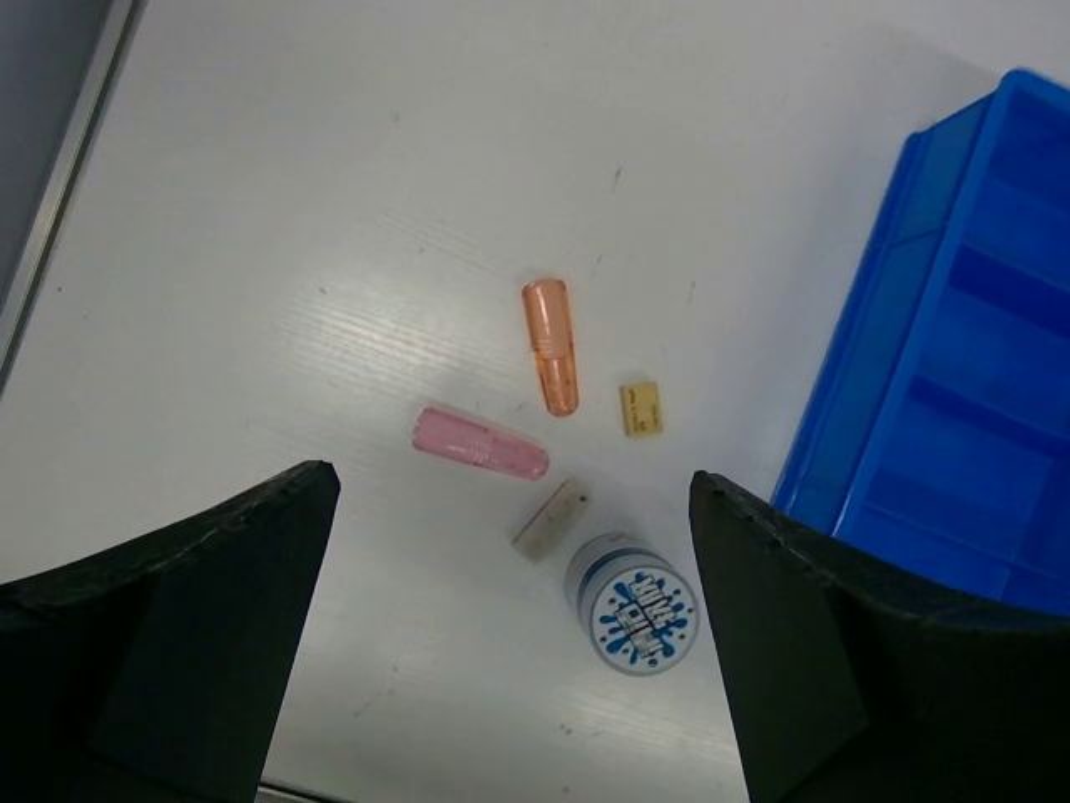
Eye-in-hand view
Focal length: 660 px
Planning a pinch grasp: is the pink bar seen at [447, 435] narrower than the 10 mm finger gap?
No
Depth of the blue tray seen at [930, 455] from the viewer? Tell me briefly.
444 mm from the camera.
Could you tell me how long the pink bar seen at [447, 435] is in the real world? Tell me briefly.
It's 85 mm long.
How far are the blue tray seen at [930, 455] and the orange bar seen at [547, 310] from each other? Tell me briefly.
About 281 mm.
How far back from the lens is the orange bar seen at [547, 310]? Tell me briefly.
That's 401 mm.
